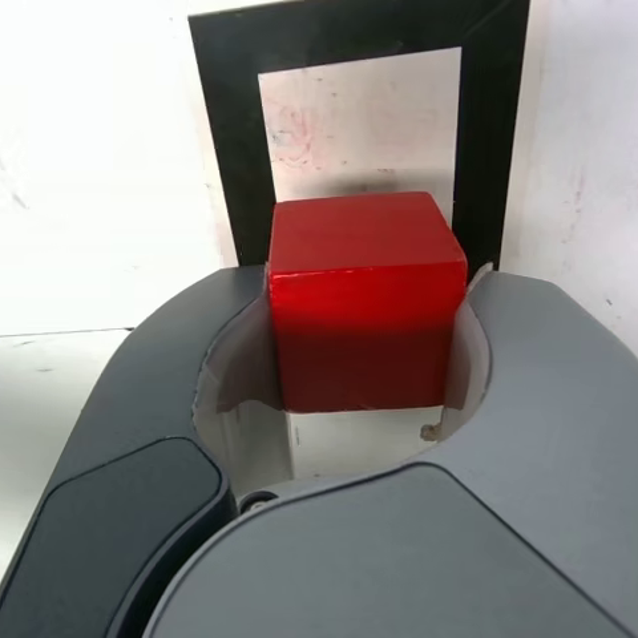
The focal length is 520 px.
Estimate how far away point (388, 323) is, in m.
0.11
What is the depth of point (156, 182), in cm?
18.3
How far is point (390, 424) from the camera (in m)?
0.25
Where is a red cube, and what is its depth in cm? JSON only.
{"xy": [367, 269], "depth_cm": 10.1}
